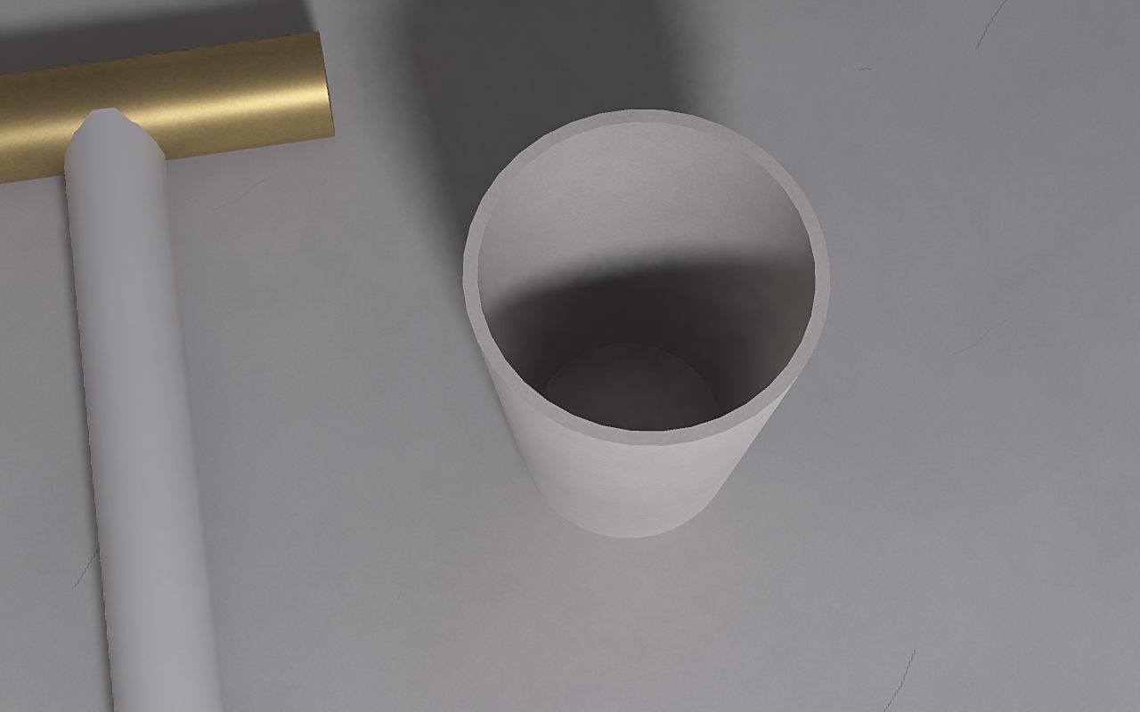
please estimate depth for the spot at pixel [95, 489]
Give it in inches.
19.8 inches
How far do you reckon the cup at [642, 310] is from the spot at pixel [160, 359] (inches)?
4.5 inches
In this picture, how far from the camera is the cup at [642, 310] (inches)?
20.4 inches
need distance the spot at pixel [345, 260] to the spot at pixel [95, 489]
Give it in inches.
3.5 inches
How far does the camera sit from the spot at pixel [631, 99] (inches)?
22.2 inches
